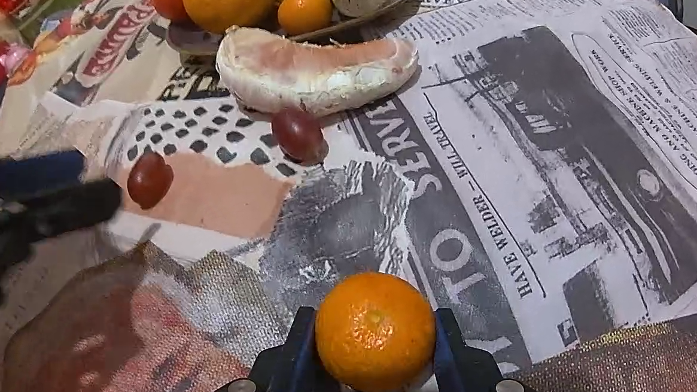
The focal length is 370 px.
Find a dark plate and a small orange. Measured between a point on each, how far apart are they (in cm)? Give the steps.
Dark plate: pixel (188, 40), depth ≈ 21.8 cm
Small orange: pixel (374, 321), depth ≈ 9.9 cm
Offset in the image plane ≈ 20.9 cm
Depth offset = 21.8 - 9.9 = 11.9 cm
Straight-line distance = √(offset in the image plane² + depth offset²) = √(20.9² + 11.9²) = 24.1 cm
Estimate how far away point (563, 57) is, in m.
0.18
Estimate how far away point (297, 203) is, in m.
0.15
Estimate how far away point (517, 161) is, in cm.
15.2
